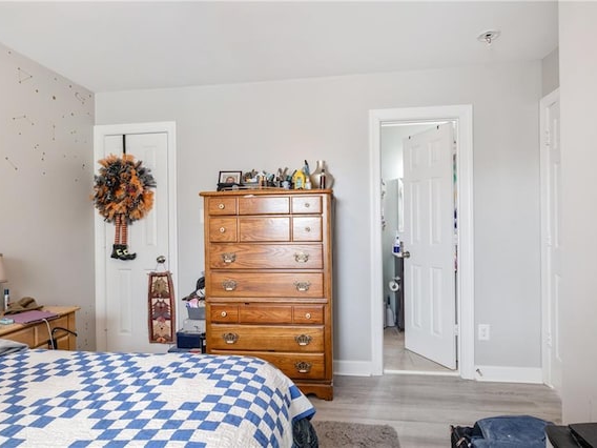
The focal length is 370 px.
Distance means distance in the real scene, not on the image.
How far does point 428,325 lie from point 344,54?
2.35 m

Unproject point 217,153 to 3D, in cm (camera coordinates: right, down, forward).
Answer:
(-70, -61, 313)

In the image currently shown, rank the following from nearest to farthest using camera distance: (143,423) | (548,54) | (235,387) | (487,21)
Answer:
(143,423) < (235,387) < (487,21) < (548,54)

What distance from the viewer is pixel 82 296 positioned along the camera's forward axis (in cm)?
307

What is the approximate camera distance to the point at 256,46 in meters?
2.46

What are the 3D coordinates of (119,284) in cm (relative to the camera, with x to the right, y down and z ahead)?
(-160, 54, 325)

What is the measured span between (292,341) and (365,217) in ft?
3.69

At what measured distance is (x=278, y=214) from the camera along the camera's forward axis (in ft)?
8.35

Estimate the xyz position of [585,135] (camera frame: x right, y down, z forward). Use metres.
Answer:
(1.01, -0.31, 1.32)

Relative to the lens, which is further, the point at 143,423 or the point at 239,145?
the point at 239,145

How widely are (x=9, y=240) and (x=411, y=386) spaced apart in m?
2.98

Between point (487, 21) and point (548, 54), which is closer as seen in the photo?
point (487, 21)

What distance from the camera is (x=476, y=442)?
4.07ft

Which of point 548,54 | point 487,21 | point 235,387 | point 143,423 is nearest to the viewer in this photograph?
point 143,423

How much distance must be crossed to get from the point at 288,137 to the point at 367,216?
91cm

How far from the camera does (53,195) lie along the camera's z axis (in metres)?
2.77

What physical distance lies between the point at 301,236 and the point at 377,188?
2.68 feet

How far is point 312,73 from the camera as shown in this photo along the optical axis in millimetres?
2901

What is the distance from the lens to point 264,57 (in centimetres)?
261

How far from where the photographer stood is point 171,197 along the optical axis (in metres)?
3.16

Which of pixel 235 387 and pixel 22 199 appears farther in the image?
pixel 22 199

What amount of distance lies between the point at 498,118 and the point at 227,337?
258cm

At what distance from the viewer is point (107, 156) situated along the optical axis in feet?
10.6
